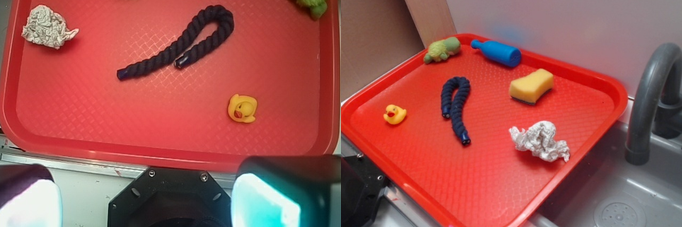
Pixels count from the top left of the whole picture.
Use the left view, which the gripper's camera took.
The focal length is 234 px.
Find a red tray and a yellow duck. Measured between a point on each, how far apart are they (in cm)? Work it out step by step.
Red tray: at (158, 151), depth: about 27.8 cm
Yellow duck: at (242, 108), depth: about 26.7 cm
Gap across the image: about 10.9 cm
Depth gap = 27.8 - 26.7 = 1.1 cm
Distance = sqrt(gap across the image^2 + depth gap^2) = sqrt(10.9^2 + 1.1^2) = 11.0 cm
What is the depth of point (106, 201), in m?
0.280
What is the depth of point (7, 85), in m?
0.281
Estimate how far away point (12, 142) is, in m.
0.290
